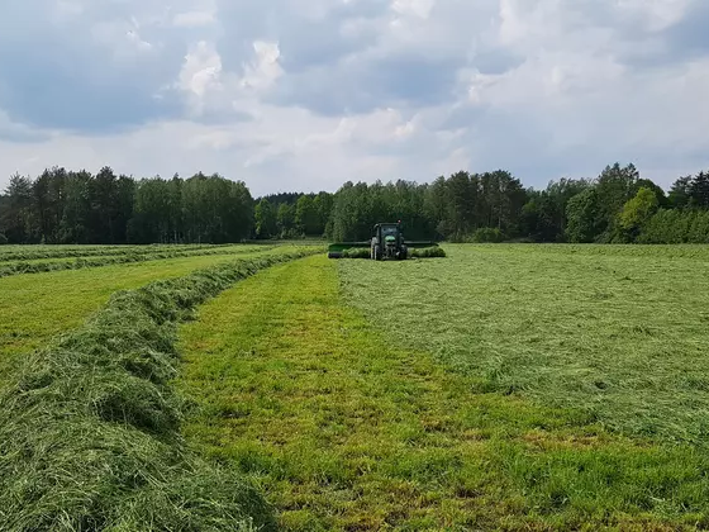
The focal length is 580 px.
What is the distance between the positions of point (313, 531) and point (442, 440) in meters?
1.94

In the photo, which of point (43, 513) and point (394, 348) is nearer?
point (43, 513)

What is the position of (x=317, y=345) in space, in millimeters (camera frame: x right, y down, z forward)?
(-624, 1331, 9741)

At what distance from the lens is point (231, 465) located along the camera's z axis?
4.83m

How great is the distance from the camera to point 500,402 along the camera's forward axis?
21.7ft

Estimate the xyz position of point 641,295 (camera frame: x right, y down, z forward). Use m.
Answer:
(7.84, 0.82, 15.75)

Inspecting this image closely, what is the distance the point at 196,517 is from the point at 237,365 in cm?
491

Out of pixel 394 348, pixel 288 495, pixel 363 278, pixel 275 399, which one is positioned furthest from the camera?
pixel 363 278

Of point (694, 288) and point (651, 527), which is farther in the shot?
point (694, 288)

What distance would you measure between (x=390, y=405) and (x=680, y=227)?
208 feet

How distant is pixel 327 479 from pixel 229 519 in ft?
4.38

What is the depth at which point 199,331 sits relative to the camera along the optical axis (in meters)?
10.9

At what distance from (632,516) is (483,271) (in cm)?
2116

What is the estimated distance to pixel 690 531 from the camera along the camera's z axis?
386cm

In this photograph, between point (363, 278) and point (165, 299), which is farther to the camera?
point (363, 278)

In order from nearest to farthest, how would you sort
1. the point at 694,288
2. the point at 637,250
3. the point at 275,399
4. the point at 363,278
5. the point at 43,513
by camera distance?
the point at 43,513
the point at 275,399
the point at 694,288
the point at 363,278
the point at 637,250

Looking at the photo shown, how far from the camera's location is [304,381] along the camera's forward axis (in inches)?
293

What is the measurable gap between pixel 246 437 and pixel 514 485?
98.9 inches

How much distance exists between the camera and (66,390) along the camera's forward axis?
5657 mm

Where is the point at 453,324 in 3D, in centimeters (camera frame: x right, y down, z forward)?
(196, 116, 1141)

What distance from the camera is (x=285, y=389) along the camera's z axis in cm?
711

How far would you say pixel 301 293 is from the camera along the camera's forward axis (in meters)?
17.2

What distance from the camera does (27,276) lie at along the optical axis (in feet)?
73.0
